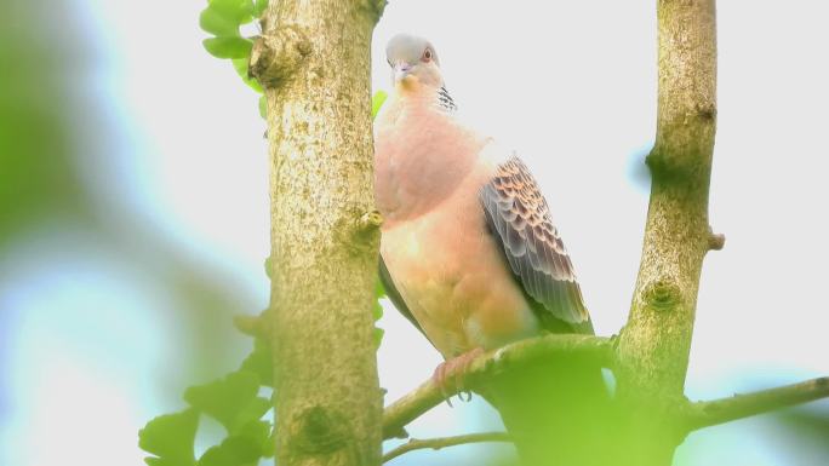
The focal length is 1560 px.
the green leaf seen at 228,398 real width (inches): 1.8
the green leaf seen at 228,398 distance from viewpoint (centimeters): 101.8
